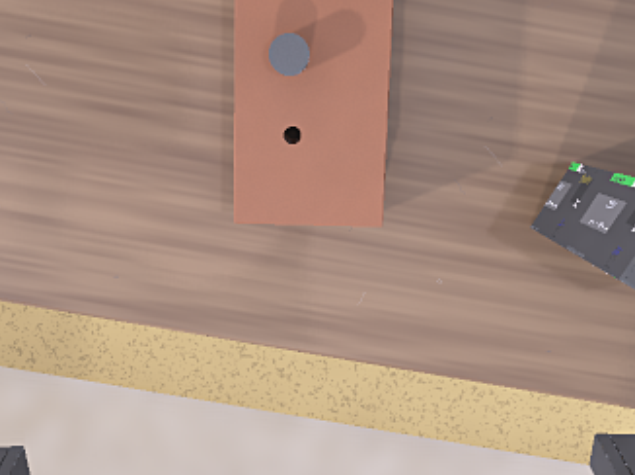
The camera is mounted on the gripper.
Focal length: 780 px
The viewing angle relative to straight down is 10°.
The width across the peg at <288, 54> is 0.013 metres.
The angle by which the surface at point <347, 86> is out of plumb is 90°.
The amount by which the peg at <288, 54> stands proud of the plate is 0.011 metres.
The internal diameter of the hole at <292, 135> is 0.006 metres.
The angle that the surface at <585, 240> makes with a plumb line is 0°.
